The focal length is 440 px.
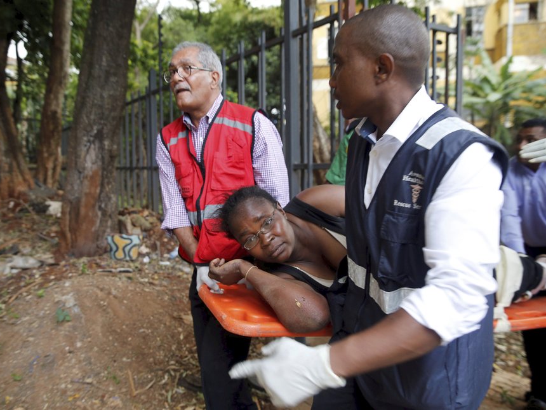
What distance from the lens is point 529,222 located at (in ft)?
8.63

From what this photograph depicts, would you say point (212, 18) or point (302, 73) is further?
point (212, 18)

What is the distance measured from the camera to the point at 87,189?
4.45 meters

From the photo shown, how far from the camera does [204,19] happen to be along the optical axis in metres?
16.1

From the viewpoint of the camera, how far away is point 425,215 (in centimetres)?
100

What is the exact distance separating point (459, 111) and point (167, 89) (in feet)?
13.4

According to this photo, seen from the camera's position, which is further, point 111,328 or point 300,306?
point 111,328

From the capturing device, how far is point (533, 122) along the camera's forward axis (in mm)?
2658

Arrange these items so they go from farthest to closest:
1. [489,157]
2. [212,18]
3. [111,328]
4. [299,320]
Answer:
[212,18]
[111,328]
[299,320]
[489,157]

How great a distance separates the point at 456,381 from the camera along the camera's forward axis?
112 cm

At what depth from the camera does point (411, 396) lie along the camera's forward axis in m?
1.13

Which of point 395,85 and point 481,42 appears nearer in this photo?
point 395,85

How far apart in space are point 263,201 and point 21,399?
78.3 inches

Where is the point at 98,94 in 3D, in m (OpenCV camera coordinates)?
(-1.77, -1.12, 4.37)

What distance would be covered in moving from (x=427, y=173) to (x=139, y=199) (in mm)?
6421

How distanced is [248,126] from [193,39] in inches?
552

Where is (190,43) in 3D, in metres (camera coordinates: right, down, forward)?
(-0.43, -0.83, 2.24)

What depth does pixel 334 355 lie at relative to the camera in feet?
3.21

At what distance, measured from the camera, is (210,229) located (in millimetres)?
2080

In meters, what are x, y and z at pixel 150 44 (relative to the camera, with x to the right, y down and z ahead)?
(-3.18, -4.14, 11.16)

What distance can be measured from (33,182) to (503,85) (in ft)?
35.3

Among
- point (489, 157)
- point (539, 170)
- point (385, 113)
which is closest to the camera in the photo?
point (489, 157)

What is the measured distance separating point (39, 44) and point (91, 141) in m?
4.93
